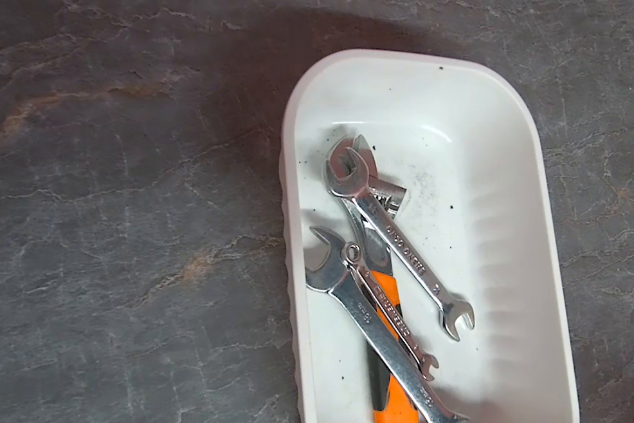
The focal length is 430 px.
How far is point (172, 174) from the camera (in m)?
0.247
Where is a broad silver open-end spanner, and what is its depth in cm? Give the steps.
Pixel: (349, 185)
Edge pixels: (331, 153), (457, 326)
Size in pixels = √((457 − 331)² + (326 − 153)²) = 214 px
Physical size ≈ 13.9 cm
Distance = focal length × physical size / size in pixels = 430 × 13.9 / 214 = 27.9 cm
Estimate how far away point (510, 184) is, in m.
0.291
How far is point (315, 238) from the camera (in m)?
0.270
